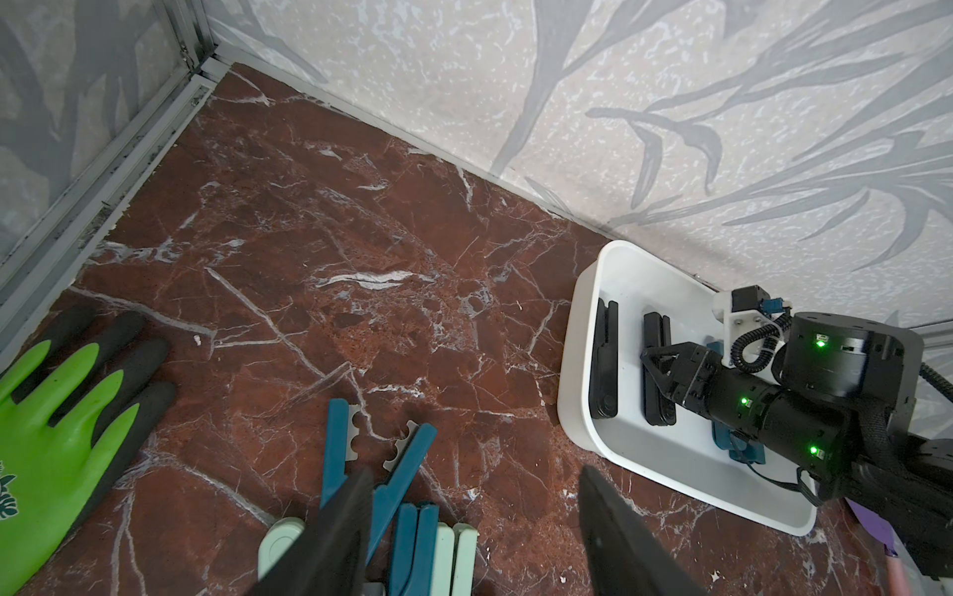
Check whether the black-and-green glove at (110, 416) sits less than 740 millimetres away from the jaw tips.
yes
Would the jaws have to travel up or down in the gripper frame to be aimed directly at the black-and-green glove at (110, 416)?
down
